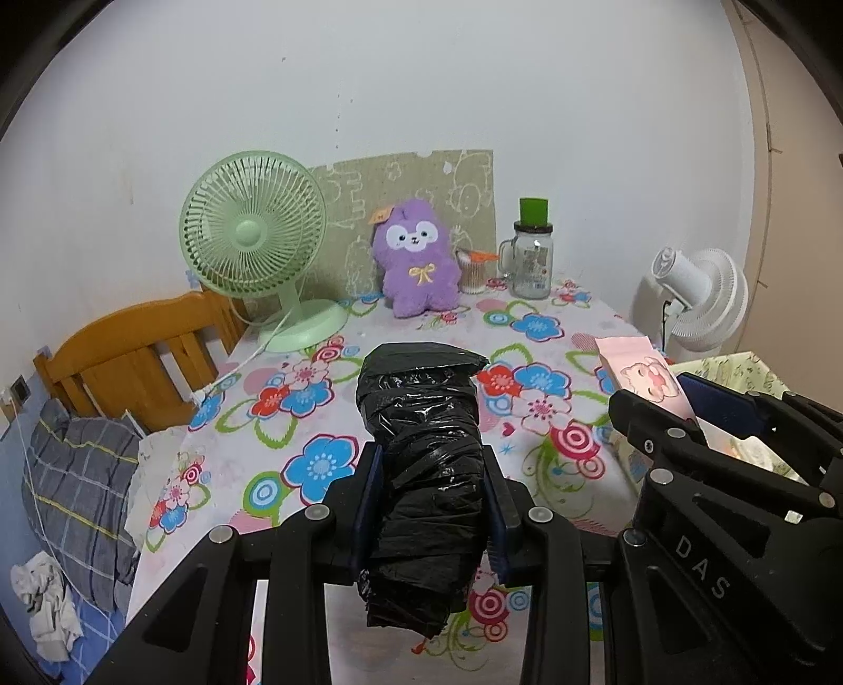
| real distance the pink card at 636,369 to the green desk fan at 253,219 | 0.426 m |
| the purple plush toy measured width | 0.123 m |
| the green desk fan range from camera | 0.340 m |
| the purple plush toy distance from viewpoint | 0.522 m |
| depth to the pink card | 0.133 m |
